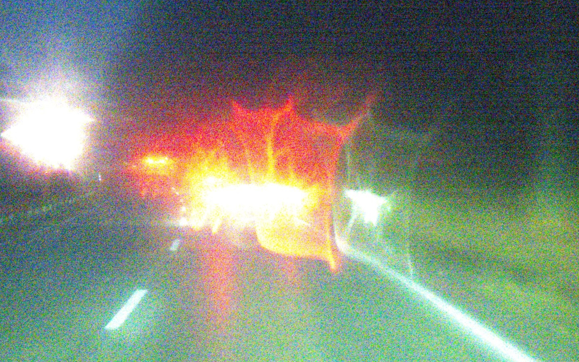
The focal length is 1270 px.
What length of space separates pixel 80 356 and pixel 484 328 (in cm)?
425

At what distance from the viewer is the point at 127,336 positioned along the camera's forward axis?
12272 mm

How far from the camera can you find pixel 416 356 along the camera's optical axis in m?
10.8

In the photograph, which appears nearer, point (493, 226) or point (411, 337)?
point (411, 337)

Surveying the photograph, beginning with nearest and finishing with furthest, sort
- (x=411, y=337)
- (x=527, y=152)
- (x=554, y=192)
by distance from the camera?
1. (x=411, y=337)
2. (x=554, y=192)
3. (x=527, y=152)

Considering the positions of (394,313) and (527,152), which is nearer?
(394,313)

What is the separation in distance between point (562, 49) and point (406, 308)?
34.8 ft

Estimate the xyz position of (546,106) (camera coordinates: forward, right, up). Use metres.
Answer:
(23.83, 4.79, 1.38)

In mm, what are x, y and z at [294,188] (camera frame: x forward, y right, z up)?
(27935, 106, -158)

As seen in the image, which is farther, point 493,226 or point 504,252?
point 493,226

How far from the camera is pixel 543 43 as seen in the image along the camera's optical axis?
83.2 feet

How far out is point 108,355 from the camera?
10.6 m

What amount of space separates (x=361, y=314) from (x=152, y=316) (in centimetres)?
227

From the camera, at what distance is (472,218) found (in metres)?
26.9

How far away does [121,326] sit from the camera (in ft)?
41.9

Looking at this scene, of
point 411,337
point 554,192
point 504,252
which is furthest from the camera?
point 554,192

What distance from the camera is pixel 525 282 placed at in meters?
15.8

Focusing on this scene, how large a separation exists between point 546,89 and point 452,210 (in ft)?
23.0

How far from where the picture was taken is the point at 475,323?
13110 millimetres

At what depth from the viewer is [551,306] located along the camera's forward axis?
43.5ft

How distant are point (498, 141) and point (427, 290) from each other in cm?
2329

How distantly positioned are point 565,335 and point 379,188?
1928cm

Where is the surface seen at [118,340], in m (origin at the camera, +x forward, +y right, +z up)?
(12.18, -1.64, -1.52)
